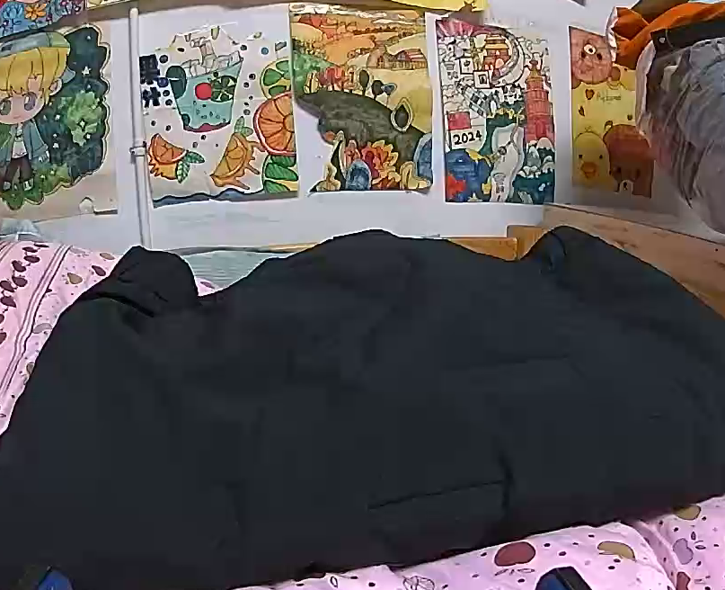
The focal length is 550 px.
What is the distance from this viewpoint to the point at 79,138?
2.818 feet

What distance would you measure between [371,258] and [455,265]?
5.4 centimetres

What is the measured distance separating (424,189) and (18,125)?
0.76m

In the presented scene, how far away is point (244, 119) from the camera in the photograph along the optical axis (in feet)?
3.08

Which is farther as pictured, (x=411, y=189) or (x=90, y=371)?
(x=411, y=189)

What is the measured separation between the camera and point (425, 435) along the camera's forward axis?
240 millimetres

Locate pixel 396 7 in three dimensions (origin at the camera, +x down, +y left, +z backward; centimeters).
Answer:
(-55.6, -7.7, -96.3)

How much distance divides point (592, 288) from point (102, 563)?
1.325ft

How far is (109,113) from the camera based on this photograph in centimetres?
86.7

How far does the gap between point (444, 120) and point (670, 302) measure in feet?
2.40

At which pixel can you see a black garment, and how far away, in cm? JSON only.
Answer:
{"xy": [366, 409], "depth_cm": 24.2}

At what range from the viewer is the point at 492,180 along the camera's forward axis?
3.572ft

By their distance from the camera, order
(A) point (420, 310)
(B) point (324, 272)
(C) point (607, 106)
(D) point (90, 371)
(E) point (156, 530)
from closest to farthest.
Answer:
(E) point (156, 530), (D) point (90, 371), (A) point (420, 310), (B) point (324, 272), (C) point (607, 106)

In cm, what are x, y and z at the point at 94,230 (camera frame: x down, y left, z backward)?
(-13.1, 46.6, -90.2)

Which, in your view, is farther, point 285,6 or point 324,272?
point 285,6

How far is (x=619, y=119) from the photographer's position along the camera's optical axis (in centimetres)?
113.9

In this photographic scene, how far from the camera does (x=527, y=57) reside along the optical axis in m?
1.05

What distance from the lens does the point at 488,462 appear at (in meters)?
0.24
